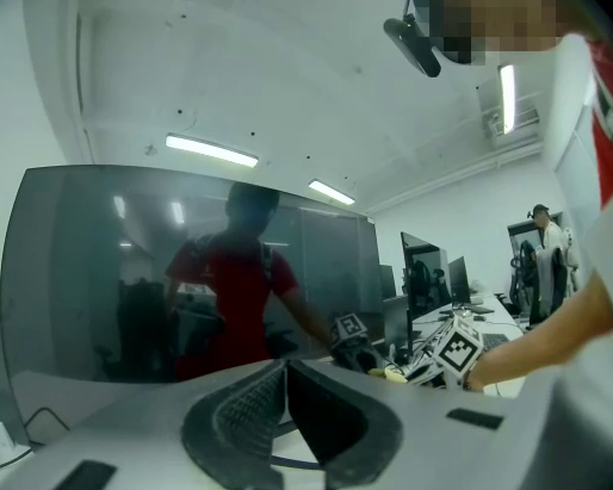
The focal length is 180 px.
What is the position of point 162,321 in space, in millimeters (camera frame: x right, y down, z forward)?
(-163, 84, 154)

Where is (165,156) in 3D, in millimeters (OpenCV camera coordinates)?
(-2207, -1516, 2282)

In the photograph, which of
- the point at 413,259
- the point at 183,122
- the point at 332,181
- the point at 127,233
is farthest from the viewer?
the point at 332,181

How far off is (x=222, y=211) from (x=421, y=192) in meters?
4.183

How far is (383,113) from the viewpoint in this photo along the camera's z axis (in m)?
2.386

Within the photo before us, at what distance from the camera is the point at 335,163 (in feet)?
11.016

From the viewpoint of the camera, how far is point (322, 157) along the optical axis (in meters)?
3.194

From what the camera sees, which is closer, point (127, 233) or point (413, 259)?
point (127, 233)

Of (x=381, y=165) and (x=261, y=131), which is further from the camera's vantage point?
(x=381, y=165)

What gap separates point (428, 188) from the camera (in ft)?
10.903

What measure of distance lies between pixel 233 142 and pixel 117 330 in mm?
3089

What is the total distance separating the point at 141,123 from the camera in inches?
63.77

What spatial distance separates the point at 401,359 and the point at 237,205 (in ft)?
2.848

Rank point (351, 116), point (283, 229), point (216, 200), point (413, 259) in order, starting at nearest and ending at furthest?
point (216, 200) → point (283, 229) → point (413, 259) → point (351, 116)

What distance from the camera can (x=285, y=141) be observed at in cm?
274.0

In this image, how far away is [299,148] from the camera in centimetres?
291.1

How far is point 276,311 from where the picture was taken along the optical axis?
0.239 m

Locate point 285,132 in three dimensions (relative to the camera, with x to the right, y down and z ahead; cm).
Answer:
(-28.0, -174.1, 259.1)

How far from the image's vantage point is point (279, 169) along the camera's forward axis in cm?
325.9

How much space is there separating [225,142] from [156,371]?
312.7 cm

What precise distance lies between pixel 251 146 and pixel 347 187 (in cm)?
227.6

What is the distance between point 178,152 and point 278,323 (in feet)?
10.782

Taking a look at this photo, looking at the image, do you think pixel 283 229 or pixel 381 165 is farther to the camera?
pixel 381 165
